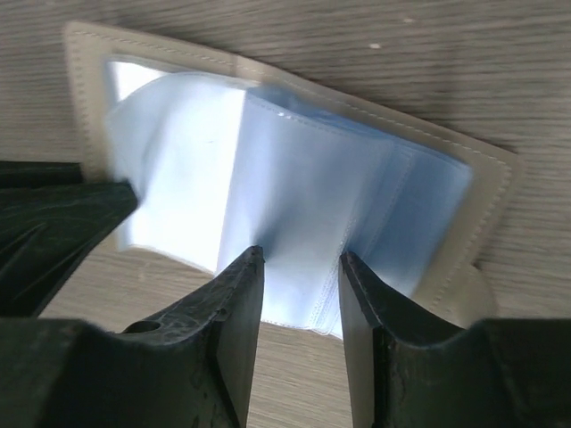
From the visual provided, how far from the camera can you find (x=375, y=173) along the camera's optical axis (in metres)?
0.132

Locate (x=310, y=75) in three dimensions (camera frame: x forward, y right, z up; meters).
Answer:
(0.130, 0.008, 0.047)

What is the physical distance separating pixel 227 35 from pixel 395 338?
11.8 cm

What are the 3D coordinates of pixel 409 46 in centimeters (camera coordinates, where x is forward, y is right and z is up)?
(11.3, 3.7, 5.0)

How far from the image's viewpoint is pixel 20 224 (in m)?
0.139

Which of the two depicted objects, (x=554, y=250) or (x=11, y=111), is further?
(x=11, y=111)

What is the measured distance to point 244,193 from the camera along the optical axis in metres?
0.155

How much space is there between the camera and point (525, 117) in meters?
0.108

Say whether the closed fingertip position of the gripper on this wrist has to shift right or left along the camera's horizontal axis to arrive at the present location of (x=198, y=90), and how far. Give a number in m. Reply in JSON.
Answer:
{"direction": "left", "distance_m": 0.037}

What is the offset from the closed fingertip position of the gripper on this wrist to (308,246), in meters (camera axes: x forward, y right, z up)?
(0.005, 0.003, 0.004)

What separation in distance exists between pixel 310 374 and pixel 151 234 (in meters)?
0.106

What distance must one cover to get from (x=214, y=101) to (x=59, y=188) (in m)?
0.067

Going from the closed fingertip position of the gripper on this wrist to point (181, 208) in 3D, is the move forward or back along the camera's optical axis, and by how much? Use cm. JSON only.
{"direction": "forward", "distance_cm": 2.4}

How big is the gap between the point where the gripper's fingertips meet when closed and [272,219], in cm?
1.9

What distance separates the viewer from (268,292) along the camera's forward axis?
171 millimetres

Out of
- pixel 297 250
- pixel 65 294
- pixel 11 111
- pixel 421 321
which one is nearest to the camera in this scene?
pixel 421 321

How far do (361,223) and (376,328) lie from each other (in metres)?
0.071

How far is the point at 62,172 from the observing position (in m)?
0.158

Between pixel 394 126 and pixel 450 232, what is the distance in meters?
0.042

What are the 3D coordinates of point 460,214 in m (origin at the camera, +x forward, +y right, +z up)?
(0.127, 0.059, 0.000)

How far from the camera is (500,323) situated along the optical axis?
3.4cm

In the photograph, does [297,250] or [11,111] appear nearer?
[297,250]

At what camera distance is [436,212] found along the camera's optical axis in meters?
0.130

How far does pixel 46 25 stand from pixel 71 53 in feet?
0.117

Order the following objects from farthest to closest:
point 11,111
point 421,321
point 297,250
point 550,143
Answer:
point 11,111, point 297,250, point 550,143, point 421,321

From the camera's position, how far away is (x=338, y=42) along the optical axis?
0.122 metres

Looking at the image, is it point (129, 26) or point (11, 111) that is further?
point (11, 111)
